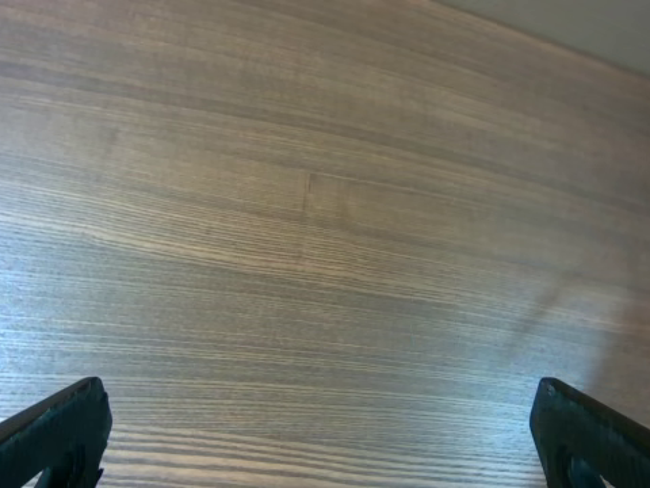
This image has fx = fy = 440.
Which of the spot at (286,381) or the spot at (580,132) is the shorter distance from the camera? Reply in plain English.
It looks like the spot at (286,381) is nearer.

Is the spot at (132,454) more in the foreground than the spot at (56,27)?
yes

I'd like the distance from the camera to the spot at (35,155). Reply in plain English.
Close to 13.0 in.

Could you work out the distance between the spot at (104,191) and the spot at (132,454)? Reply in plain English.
I'd say 7.5 in.

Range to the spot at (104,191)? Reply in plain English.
The camera is 13.2 in from the spot at (104,191).

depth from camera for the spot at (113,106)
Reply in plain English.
Maybe 14.3 in.

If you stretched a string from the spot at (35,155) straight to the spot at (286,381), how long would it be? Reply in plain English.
My estimate is 10.0 in.

